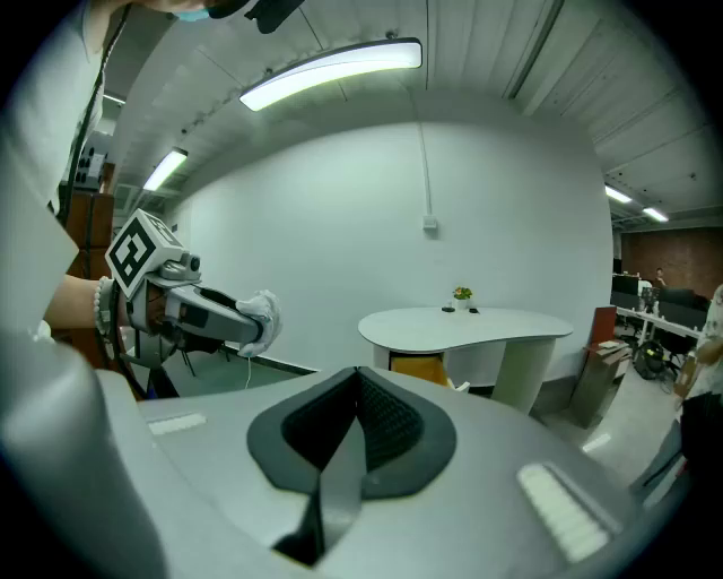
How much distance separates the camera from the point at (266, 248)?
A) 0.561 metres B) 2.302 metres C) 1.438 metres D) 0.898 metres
C) 1.438 metres
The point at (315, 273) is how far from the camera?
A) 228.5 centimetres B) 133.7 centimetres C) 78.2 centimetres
B) 133.7 centimetres
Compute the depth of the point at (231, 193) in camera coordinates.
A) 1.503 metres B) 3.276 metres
A) 1.503 metres
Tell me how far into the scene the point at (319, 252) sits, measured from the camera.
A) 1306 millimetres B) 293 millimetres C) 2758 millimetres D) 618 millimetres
A) 1306 millimetres
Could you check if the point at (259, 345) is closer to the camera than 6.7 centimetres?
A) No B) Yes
A) No
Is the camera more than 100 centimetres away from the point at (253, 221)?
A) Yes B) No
A) Yes
